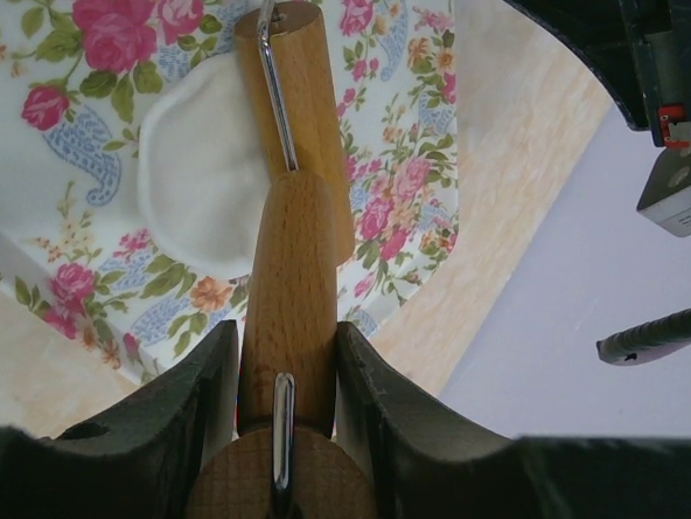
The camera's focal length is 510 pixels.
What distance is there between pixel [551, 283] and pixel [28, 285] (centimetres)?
54 cm.
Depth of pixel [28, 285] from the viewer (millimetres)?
153 mm.
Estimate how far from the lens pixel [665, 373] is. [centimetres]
51 cm.
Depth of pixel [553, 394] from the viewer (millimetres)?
578 mm.
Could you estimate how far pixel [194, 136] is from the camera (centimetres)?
18 cm.
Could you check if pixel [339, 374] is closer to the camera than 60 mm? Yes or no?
No.
